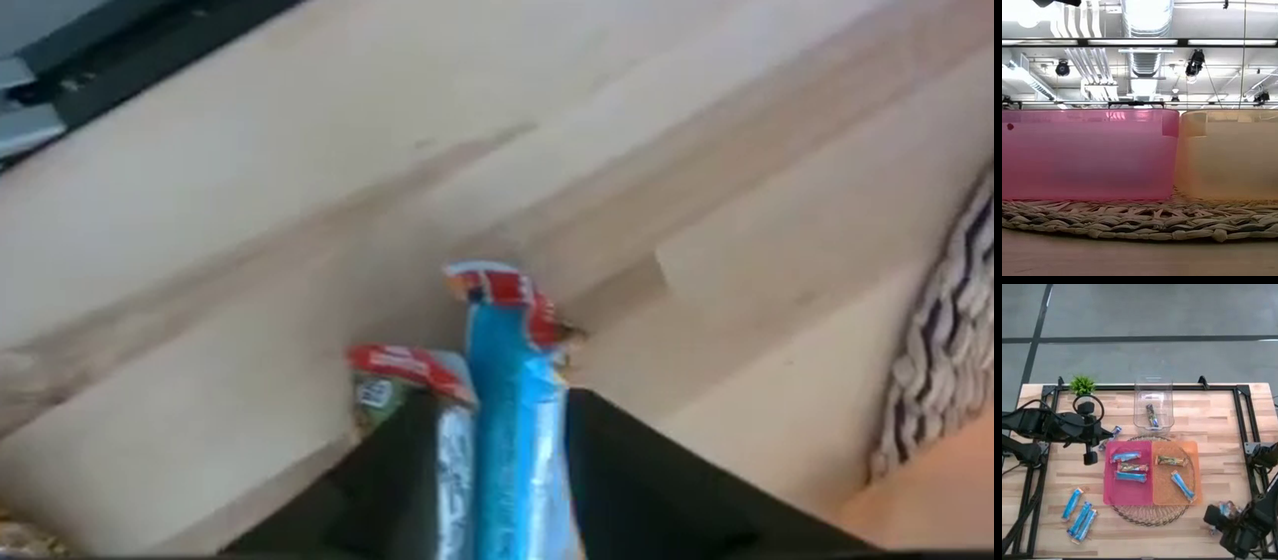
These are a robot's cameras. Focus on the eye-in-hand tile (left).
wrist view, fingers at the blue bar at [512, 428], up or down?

down

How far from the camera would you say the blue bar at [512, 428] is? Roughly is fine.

approx. 15 cm

